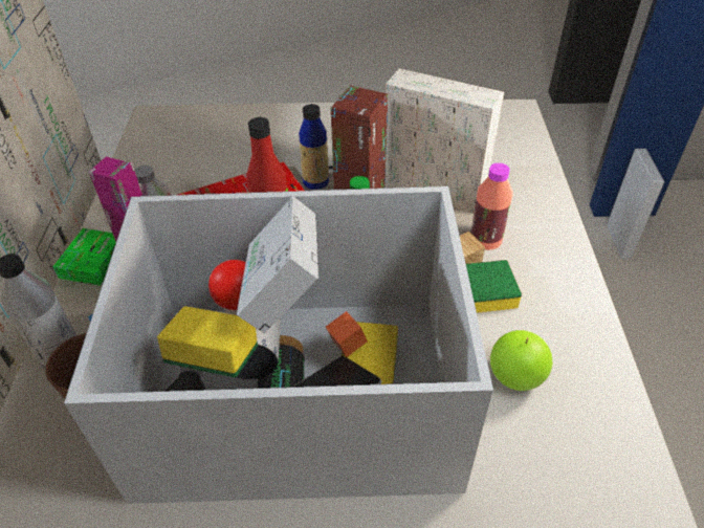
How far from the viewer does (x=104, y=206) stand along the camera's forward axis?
908 millimetres

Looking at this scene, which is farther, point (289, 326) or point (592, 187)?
point (592, 187)

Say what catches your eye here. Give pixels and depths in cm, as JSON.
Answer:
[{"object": "box", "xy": [279, 266], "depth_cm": 64.0}, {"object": "sponge", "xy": [207, 342], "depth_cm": 68.7}]

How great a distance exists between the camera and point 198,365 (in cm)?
70.2

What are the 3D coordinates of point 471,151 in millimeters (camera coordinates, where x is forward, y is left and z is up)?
(1010, -191, 179)

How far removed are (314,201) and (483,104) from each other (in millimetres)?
330

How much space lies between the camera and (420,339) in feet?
2.963

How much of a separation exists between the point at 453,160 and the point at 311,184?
0.260 meters

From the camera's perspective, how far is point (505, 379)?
2.677 feet

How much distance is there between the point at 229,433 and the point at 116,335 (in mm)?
179

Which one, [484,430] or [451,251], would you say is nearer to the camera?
[451,251]

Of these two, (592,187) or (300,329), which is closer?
(300,329)

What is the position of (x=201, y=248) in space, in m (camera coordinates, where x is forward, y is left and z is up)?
(0.850, 0.203, 0.021)

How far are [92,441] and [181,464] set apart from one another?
0.096 m

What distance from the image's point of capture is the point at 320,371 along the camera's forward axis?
78.8 cm

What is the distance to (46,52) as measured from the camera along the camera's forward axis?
121.4cm

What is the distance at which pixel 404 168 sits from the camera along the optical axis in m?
1.095

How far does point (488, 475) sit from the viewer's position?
0.765 metres
